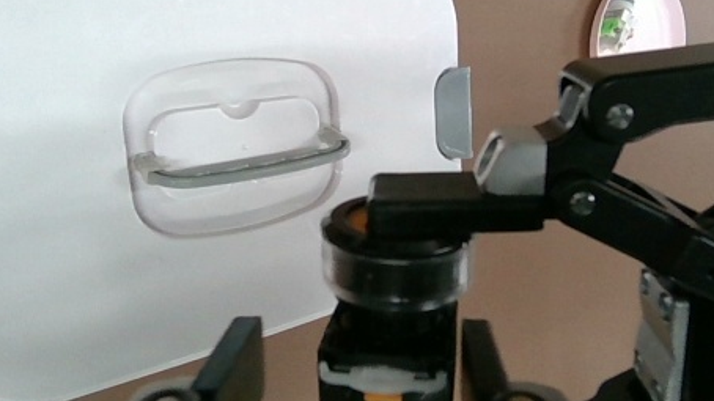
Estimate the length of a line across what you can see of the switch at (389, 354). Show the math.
Real size ≈ 2.8 cm
Endpoints: (318, 352), (456, 357)
Size in the image = √((456 - 318)² + (357 - 352)²) = 138 px
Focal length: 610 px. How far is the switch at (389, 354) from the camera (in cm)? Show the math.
Depth = focal length · real size / size in the image = 610 · 2.8 / 138 = 12.4 cm
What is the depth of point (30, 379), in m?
0.30
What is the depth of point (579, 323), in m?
0.79
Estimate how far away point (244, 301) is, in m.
0.36
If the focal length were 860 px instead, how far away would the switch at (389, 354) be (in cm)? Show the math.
Depth = focal length · real size / size in the image = 860 · 2.8 / 138 = 17.4 cm
